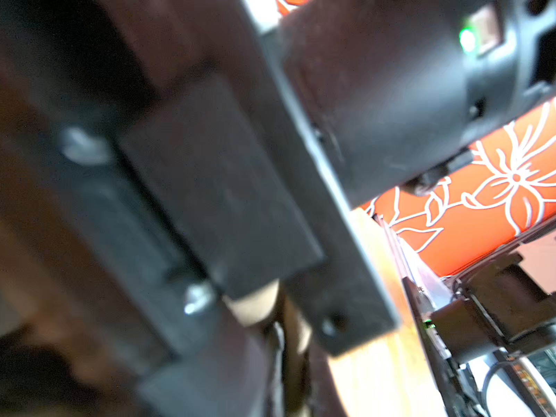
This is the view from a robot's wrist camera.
The spot at (379,390) is at a depth of 178 mm.
Looking at the spot at (438,369) and the spot at (431,215), the camera sits closer to the spot at (438,369).
In camera coordinates, the spot at (442,396) has a depth of 235 mm.
